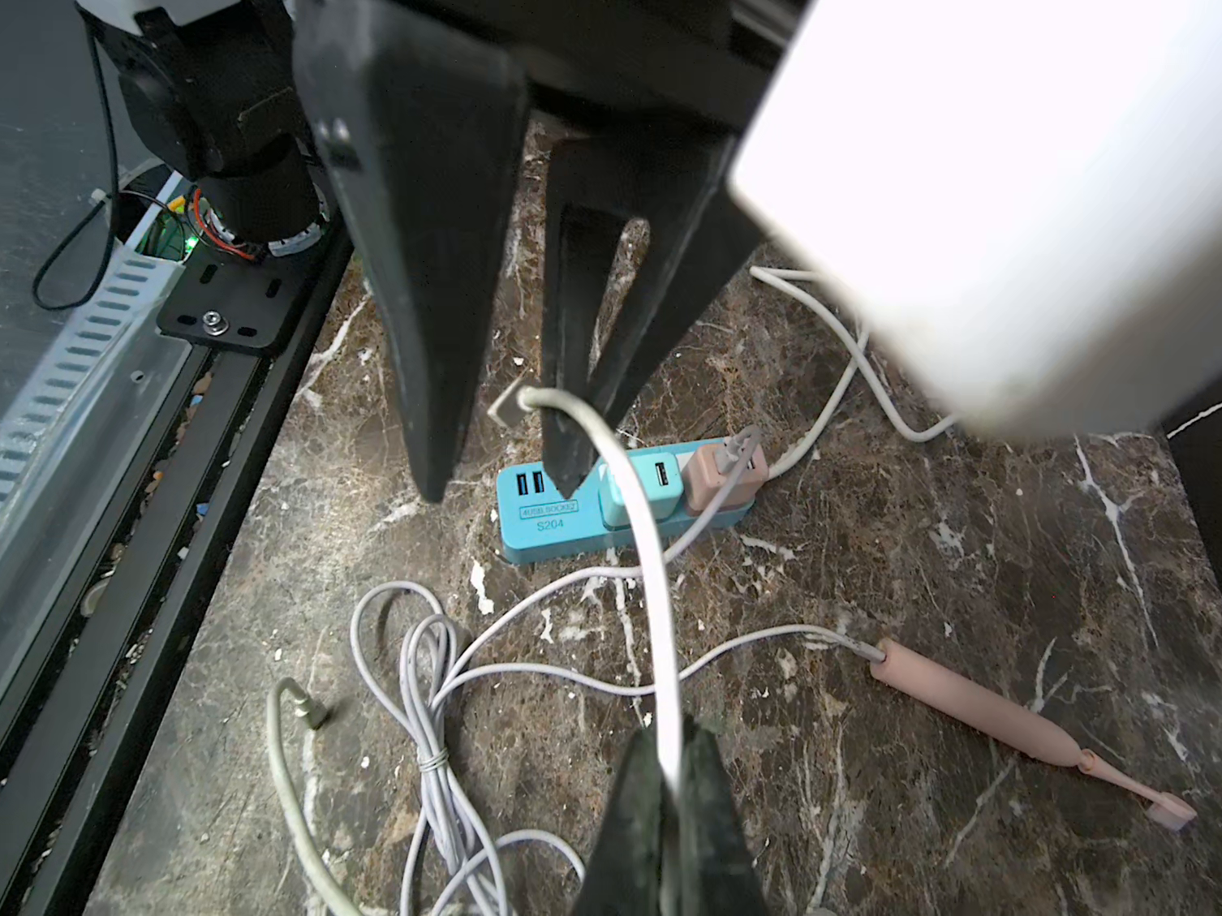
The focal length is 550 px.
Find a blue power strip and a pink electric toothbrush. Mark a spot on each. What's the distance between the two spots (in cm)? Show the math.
Blue power strip: at (551, 525), depth ≈ 31.6 cm
Pink electric toothbrush: at (908, 670), depth ≈ 33.8 cm
Gap in the image plane ≈ 23.3 cm
Depth gap = 33.8 - 31.6 = 2.2 cm
Total distance = √(gap in the image plane² + depth gap²) = √(23.3² + 2.2²) = 23.4 cm
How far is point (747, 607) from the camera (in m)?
0.353
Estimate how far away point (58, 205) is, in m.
0.360
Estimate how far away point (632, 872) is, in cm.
6.4
